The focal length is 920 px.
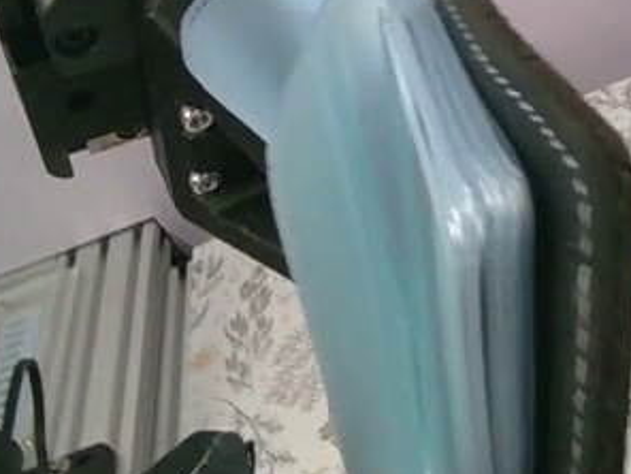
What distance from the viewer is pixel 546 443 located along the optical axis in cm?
8.2

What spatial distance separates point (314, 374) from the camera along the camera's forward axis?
1.978 feet

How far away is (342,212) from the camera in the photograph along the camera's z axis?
0.096 m

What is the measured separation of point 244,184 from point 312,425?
1.292ft

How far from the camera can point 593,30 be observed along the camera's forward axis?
678mm

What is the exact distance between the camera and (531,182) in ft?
0.253

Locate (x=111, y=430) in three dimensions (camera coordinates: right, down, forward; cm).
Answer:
(-13.0, 12.5, 64.7)

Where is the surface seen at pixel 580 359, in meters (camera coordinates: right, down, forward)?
(0.023, 0.010, 0.077)

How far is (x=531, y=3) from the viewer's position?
2.160ft

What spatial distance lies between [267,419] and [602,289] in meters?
0.535

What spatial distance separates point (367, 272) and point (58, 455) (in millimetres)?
602

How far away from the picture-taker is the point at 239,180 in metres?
0.205

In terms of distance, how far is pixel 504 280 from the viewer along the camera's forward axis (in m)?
0.078

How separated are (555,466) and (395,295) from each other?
22mm

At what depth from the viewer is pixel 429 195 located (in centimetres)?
8.0

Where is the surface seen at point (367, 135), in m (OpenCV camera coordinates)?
(0.005, -0.010, 0.091)
